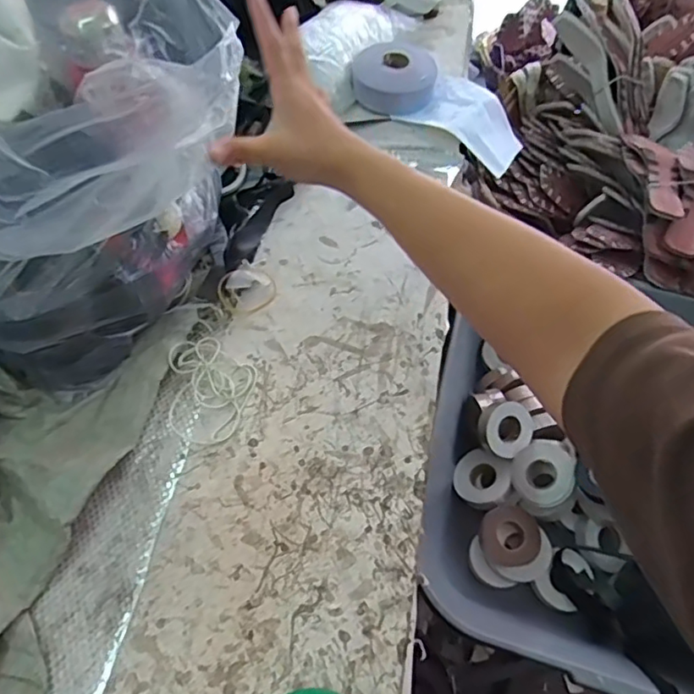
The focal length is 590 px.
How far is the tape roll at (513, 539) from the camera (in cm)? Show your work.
Endpoints: (479, 536), (540, 536)
Actual span ≈ 8.7 cm
Span in the image = 540 - 479 = 61 px
Depth = focal length * actual span / span in the image = 590 * 8.7 / 61 = 84.1 cm
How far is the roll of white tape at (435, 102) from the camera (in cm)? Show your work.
Endpoints: (353, 59), (522, 148)
Actual span ≈ 27.1 cm
Span in the image = sqrt((522 - 353)^2 + (148 - 59)^2) = 191 px
Depth = focal length * actual span / span in the image = 590 * 27.1 / 191 = 83.7 cm
